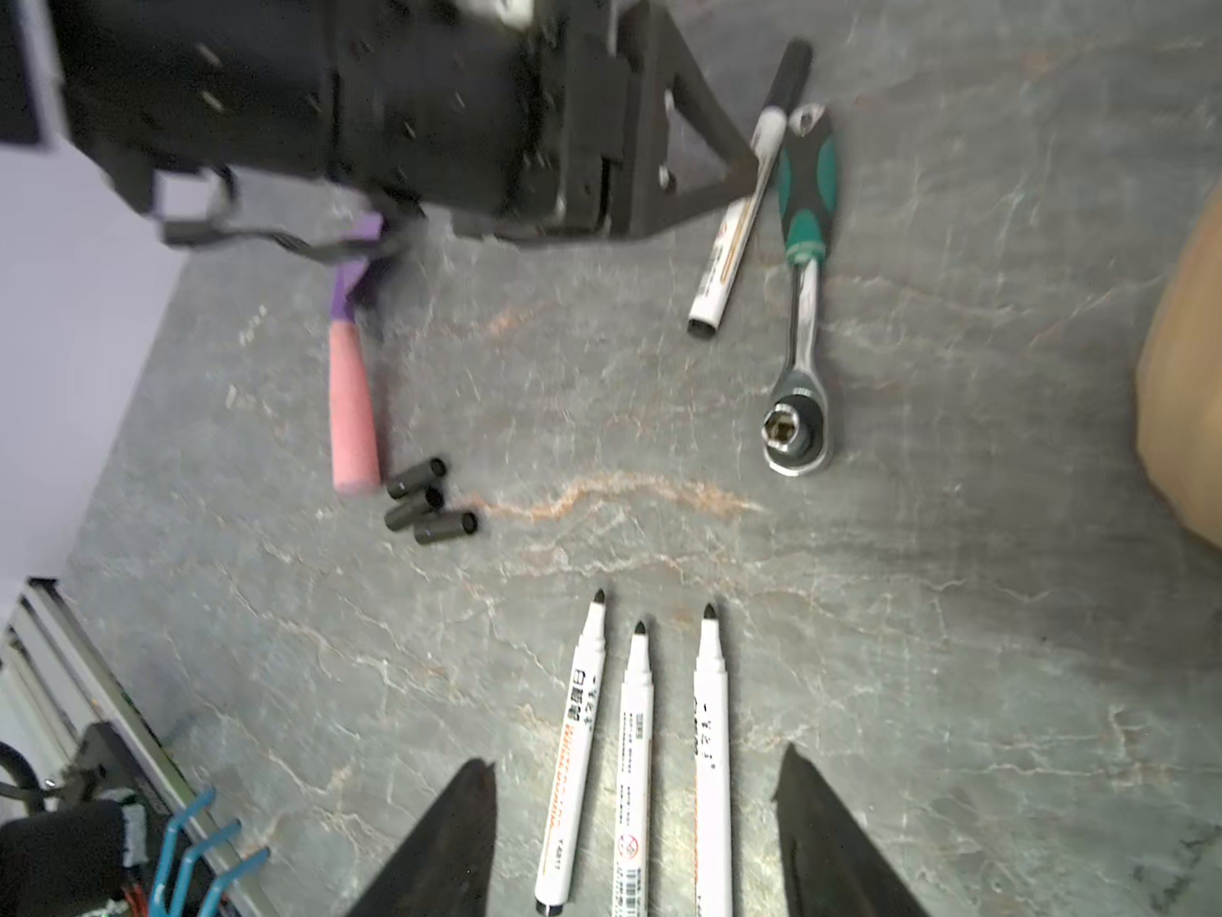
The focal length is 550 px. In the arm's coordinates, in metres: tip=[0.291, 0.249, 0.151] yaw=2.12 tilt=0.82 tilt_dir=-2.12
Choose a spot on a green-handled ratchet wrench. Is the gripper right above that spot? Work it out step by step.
Green-handled ratchet wrench: pixel (809, 169)
Going straight down, the gripper lands at: (787, 705)
Gap right in the image ≈ 0.024 m
Gap up in the image ≈ 0.207 m
Image right, in the arm's axes = (cos(yaw), sin(yaw)) = (cos(2.12), sin(2.12)) = (-0.522, 0.853)
Image up, in the arm's axes = (-sin(yaw), cos(yaw)) = (-0.853, -0.522)
Move = gap right × image right + gap up × image up = 0.024 × (-0.522, 0.853) + 0.207 × (-0.853, -0.522) = (-0.189, -0.088) m
Goal = tip + move = (0.291, 0.249) + (-0.189, -0.088) = (0.102, 0.161) m
Length of the move = √((-0.189)² + (-0.088)²) = 0.208 m
Lined up (within 0.02 m)? 0.208 ≥ 0.02, so no
